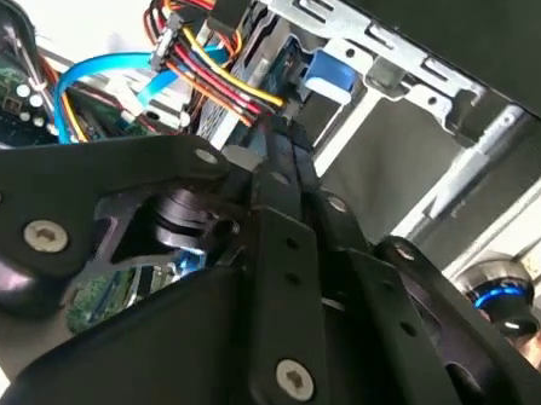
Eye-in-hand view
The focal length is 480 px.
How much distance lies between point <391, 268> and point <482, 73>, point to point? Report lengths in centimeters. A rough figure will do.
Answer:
8
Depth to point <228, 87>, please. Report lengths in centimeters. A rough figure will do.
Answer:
16
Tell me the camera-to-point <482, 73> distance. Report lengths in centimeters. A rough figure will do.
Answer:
15
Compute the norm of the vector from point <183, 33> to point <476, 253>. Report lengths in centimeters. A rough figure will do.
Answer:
37
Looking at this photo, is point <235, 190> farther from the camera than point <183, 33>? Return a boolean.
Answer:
false
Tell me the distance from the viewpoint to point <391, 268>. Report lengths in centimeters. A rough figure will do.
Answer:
10
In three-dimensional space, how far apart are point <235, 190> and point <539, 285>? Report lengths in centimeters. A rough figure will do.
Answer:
45
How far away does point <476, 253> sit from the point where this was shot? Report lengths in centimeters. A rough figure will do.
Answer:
44
